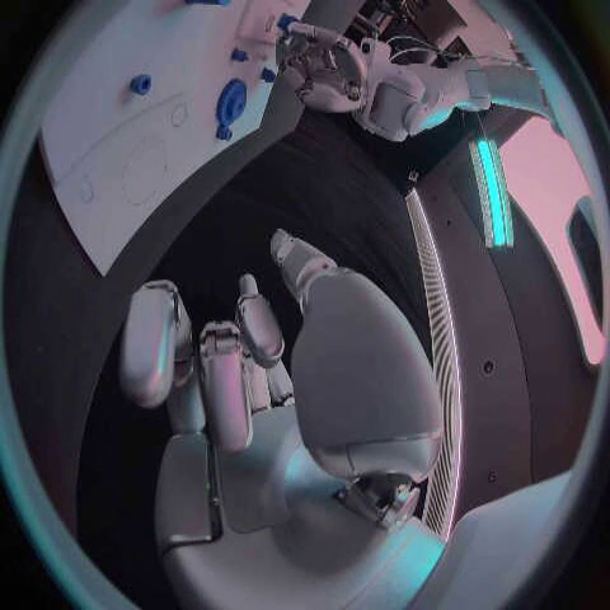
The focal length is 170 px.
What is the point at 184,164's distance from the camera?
0.574 feet

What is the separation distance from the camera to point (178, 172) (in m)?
0.17

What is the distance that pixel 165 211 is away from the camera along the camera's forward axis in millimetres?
194

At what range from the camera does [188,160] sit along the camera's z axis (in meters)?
0.18

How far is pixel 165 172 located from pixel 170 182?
0.80 inches

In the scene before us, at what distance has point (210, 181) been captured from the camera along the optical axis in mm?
278

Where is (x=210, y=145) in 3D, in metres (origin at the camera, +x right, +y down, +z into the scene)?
(-0.139, -0.199, 0.202)

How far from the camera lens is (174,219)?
0.23 m

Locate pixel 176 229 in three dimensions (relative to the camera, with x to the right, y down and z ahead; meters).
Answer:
(-0.217, -0.106, 0.244)

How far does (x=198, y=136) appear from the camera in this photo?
6.58 inches

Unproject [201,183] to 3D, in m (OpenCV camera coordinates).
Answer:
(-0.179, -0.177, 0.252)

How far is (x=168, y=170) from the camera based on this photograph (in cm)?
15.1

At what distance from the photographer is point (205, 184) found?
0.27 meters
